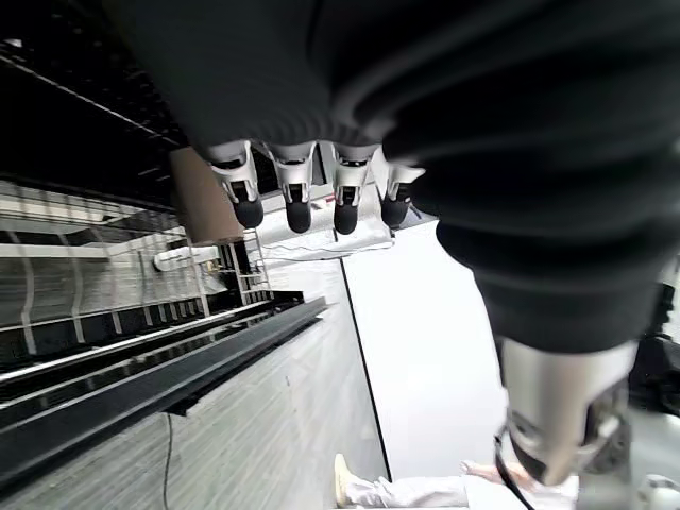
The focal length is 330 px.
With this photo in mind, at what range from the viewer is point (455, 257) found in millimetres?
77

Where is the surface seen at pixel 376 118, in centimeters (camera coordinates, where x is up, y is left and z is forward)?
(3.2, -0.6, 6.8)

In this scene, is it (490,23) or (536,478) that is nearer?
(490,23)

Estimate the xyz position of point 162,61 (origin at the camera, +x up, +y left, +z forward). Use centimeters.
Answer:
(4.4, 3.8, 6.9)

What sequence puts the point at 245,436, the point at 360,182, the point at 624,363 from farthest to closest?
the point at 245,436 → the point at 360,182 → the point at 624,363

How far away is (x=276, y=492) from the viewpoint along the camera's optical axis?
4.000ft

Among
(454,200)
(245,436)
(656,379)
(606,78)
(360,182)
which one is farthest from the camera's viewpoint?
(245,436)

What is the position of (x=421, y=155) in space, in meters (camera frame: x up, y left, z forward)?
(0.024, -0.015, 0.067)

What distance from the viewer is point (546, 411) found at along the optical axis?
100 millimetres

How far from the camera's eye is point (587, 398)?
92 millimetres

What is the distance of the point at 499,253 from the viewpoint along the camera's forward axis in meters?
0.066

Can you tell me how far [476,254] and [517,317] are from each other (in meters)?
0.018

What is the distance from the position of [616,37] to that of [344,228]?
17.0cm

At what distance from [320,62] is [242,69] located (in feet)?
0.059

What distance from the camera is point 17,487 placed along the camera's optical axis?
159 mm

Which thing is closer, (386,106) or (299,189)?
(386,106)

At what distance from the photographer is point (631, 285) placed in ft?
0.198

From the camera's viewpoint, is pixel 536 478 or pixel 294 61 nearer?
pixel 294 61

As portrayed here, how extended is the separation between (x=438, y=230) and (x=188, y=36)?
0.206 ft

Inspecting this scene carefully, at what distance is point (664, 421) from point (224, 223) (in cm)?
48.1

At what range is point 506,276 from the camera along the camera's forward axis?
0.068 meters

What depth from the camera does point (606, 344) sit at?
79 mm

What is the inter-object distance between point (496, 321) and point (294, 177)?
0.127 metres
